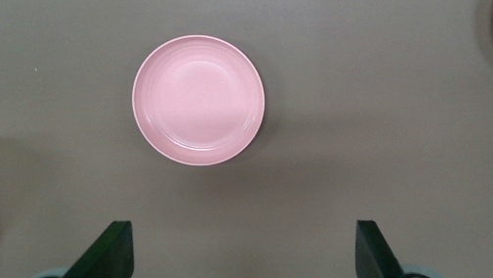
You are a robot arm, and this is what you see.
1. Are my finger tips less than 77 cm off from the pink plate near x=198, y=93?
yep
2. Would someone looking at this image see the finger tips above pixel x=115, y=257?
yep
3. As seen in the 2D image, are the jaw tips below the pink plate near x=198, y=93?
yep
